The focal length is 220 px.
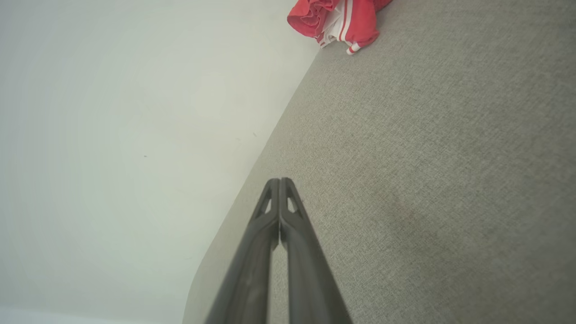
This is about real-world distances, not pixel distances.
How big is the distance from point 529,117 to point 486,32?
0.251ft

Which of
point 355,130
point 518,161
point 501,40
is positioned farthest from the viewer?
point 355,130

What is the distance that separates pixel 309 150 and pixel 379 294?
19.6 centimetres

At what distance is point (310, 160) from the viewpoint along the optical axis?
0.936 ft

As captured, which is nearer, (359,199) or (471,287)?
(471,287)

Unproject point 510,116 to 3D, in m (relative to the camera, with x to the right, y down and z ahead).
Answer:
(0.125, -0.036, 0.118)

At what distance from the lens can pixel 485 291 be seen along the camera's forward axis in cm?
10.6

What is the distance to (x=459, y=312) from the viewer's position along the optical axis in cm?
11.2

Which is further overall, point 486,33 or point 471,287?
point 486,33

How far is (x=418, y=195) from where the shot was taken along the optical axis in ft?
0.48

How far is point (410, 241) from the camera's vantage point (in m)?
0.14

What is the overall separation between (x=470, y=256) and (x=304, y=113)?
0.31 meters

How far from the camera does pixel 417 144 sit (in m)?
0.16

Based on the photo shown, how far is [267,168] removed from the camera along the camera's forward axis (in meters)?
0.43

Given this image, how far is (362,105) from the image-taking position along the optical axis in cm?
23.1

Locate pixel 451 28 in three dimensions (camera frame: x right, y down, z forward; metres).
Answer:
(0.130, -0.122, 0.169)

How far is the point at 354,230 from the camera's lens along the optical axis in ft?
0.60

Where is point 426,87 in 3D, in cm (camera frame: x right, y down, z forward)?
(10.8, -7.3, 17.0)

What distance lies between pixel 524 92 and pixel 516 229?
0.252 ft

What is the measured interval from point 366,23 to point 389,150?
0.17m

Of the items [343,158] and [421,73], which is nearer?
[421,73]

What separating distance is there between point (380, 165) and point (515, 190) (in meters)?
0.09

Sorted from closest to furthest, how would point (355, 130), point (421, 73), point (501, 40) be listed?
1. point (501, 40)
2. point (421, 73)
3. point (355, 130)
